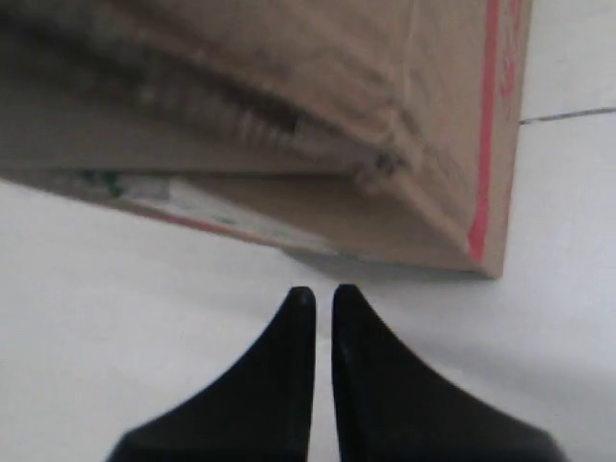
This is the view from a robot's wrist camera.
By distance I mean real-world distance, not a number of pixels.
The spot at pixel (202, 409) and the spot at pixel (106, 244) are three hundred twenty-six millimetres apart.
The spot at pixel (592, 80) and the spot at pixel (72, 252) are three hundred sixty-four millimetres apart.
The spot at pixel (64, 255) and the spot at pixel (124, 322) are ninety millimetres apart.
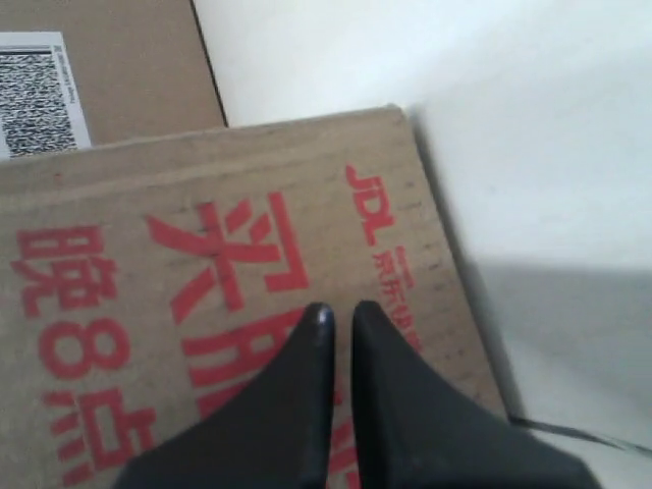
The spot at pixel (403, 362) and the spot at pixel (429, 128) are eighty-eight millimetres apart.
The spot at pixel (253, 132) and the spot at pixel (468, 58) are sixty-one millimetres apart.
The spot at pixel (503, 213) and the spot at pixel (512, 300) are twenty-five millimetres apart.
